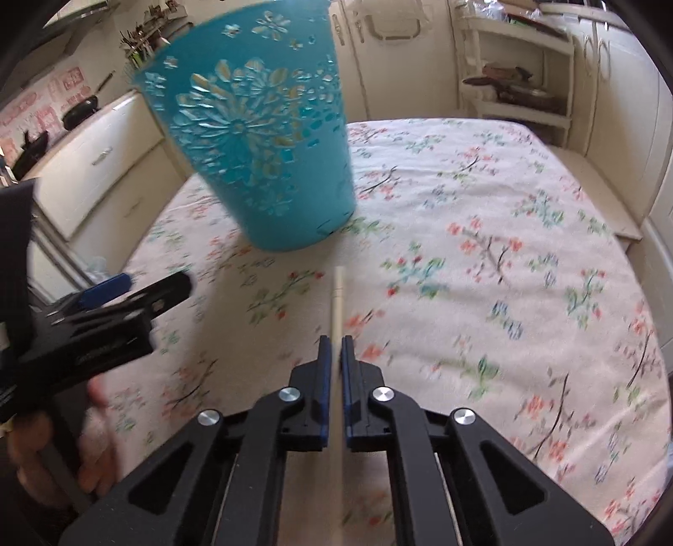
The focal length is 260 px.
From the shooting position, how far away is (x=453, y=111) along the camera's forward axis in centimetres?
77.6

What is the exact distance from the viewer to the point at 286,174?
135 mm

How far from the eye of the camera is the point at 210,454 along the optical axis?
0.168 ft

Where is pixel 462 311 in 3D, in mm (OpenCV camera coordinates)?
(68, 17, 128)

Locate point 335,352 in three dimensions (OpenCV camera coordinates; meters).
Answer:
(-0.001, 0.037, 0.130)

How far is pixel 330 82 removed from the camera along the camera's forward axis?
0.371 feet

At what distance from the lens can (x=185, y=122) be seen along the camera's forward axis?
0.306 ft

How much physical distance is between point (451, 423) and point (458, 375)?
2.01 inches

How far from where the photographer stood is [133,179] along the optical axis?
3.057 feet

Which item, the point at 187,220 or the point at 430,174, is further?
the point at 187,220

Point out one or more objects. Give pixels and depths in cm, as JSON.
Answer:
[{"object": "floral tablecloth", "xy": [484, 261], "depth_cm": 14.3}]

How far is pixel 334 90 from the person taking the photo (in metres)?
0.120

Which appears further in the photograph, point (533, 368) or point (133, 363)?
point (133, 363)

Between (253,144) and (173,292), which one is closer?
(253,144)

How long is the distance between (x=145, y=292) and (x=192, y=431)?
0.310 ft

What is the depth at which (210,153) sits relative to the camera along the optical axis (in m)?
0.111

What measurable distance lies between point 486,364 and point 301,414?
91mm

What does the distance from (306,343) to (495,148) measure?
27.1 centimetres
